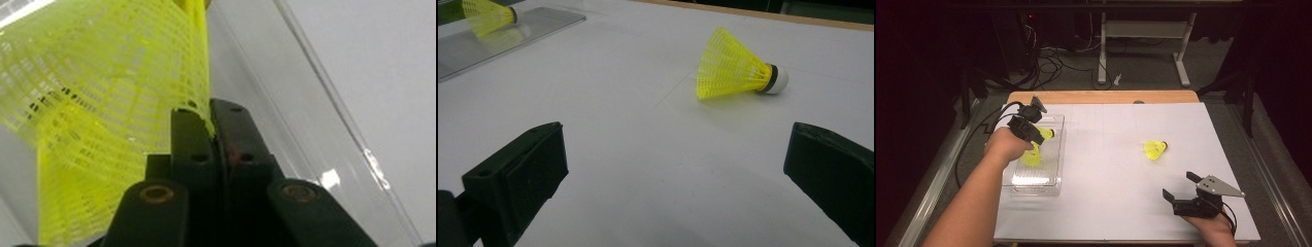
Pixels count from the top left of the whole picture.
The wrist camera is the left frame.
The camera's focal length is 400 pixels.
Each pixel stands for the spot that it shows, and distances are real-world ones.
What is the distance between pixel <204, 191> and pixel <425, 142>, measured point to point? No need to be exact. Answer in a sentence. The direct distance between pixel <204, 191> and pixel <425, 142> works out to 0.19 m.
Range to pixel <425, 142>? No need to be exact. Answer in a sentence. The depth at pixel <425, 142> is 0.23 m.
I'm trying to figure out if pixel <204, 191> or pixel <302, 131> is closer to the camera. Which? Answer in a sentence. Of pixel <204, 191> and pixel <302, 131>, the one in front from the camera's view is pixel <204, 191>.
Pixel <337, 164> is how far from the camera? No need to be exact. Answer in a sentence. The distance from the camera to pixel <337, 164> is 0.22 m.
distance from camera to pixel <402, 175>? No need to be exact. Answer in a sentence. The picture puts pixel <402, 175> at a depth of 0.23 m.
